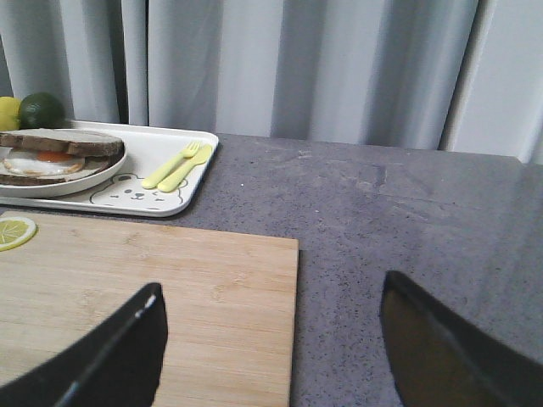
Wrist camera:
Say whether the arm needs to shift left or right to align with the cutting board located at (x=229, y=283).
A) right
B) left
B)

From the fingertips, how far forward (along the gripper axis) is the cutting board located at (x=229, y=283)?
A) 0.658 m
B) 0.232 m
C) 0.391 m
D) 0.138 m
B)

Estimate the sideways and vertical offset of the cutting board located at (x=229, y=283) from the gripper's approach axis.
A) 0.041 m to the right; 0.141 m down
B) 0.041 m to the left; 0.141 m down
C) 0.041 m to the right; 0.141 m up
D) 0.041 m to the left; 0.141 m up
B)

